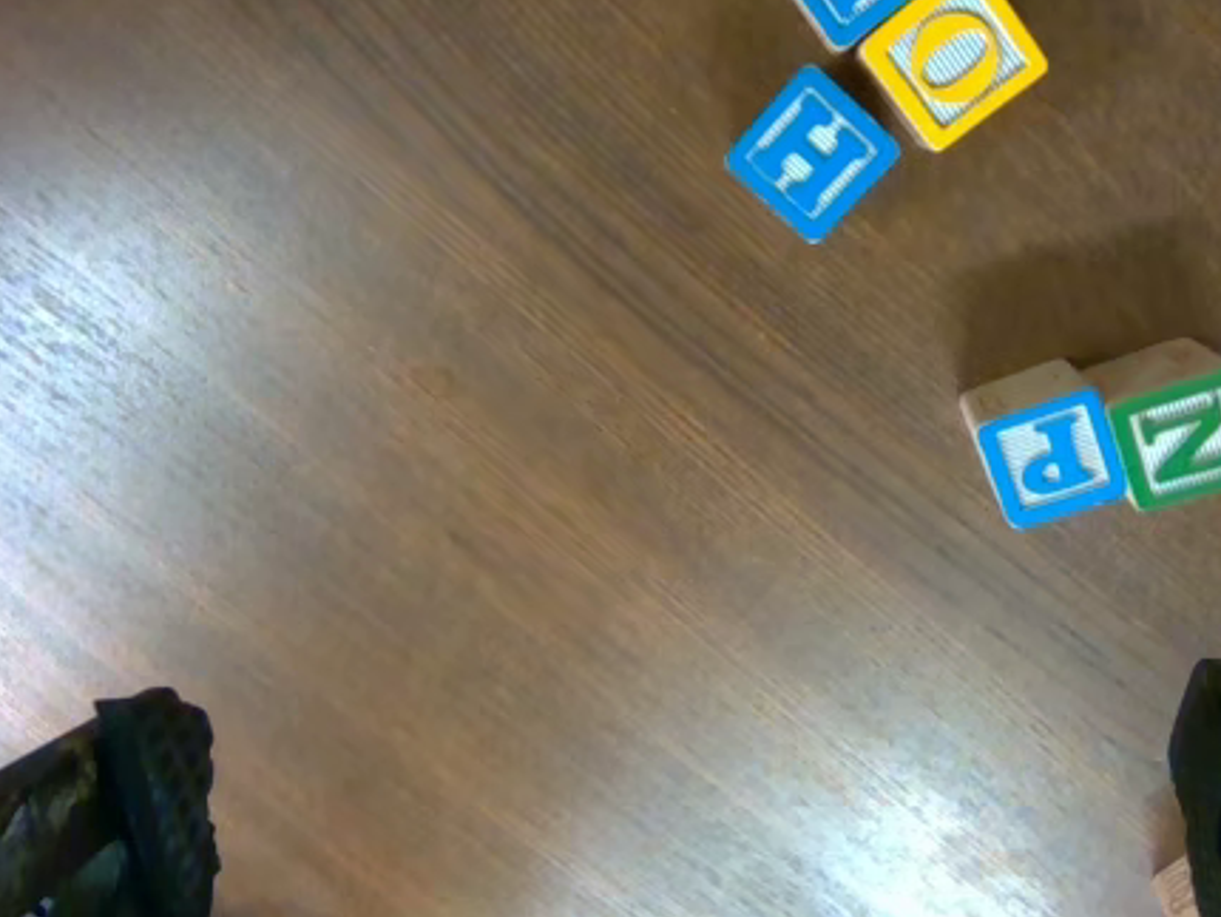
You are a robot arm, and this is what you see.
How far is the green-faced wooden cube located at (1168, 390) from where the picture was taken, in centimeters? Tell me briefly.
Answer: The green-faced wooden cube located at (1168, 390) appears at a camera distance of 21.7 cm.
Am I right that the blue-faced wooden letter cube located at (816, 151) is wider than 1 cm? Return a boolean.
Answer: true
